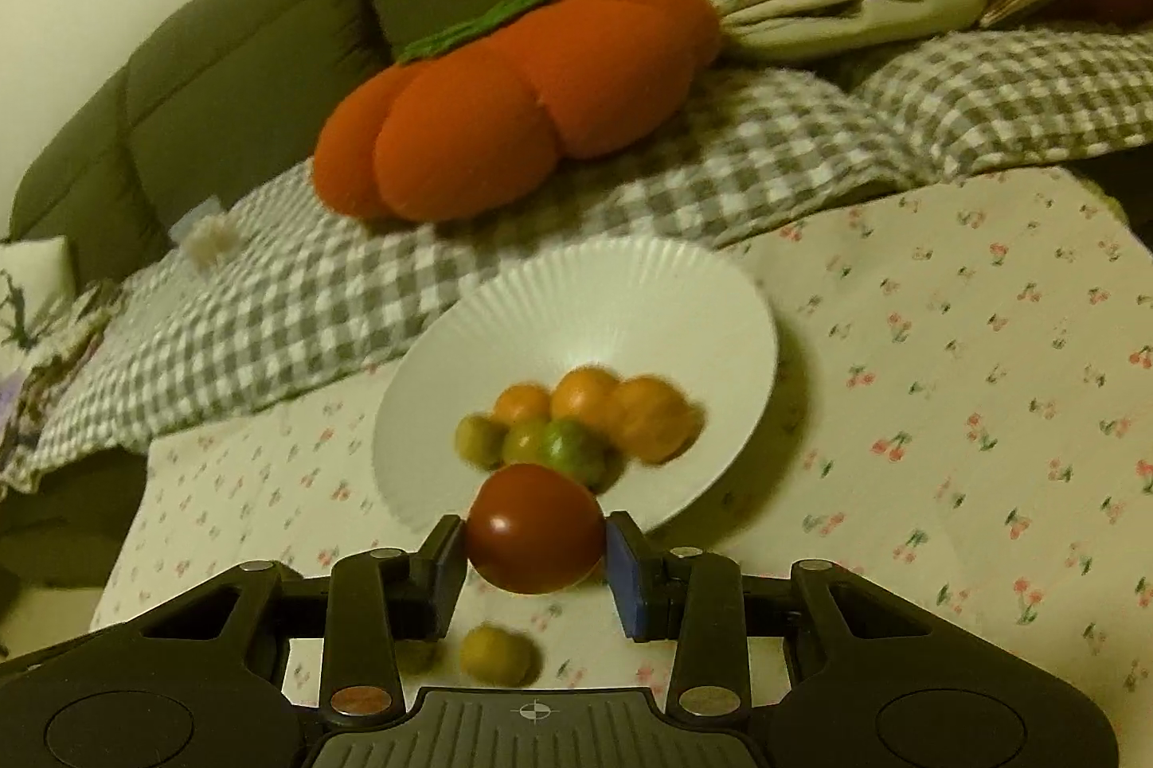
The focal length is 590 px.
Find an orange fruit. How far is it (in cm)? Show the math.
Pixel: (653, 425)
Edge pixels: (616, 387), (679, 450)
Span in the image = sqrt((679 - 616)**2 + (450 - 387)**2) = 89 px
Real span ~ 3.8 cm
Distance = focal length * real span / span in the image = 590 * 3.8 / 89 = 25.2 cm
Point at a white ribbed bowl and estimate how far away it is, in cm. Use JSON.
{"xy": [675, 310], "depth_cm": 31.1}
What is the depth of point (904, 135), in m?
0.366
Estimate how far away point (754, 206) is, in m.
0.345
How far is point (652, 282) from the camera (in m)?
0.325
